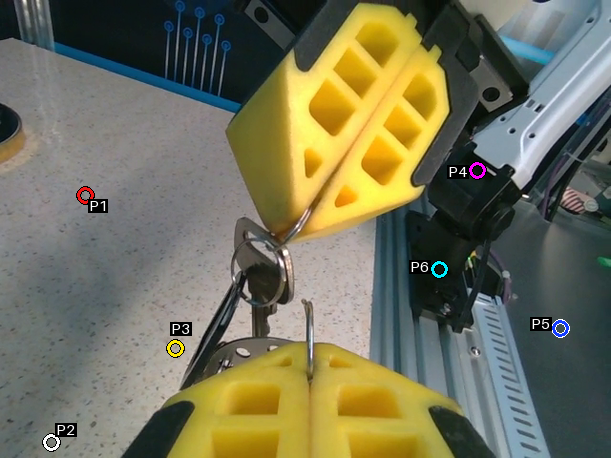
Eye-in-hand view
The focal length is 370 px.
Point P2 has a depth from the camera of 23 centimetres.
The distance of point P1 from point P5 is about 58 centimetres.
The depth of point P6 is 45 centimetres.
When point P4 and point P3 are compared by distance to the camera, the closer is point P3.
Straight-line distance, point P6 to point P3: 31 centimetres.
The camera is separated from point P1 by 41 centimetres.
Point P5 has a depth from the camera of 45 centimetres.
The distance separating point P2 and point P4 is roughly 42 centimetres.
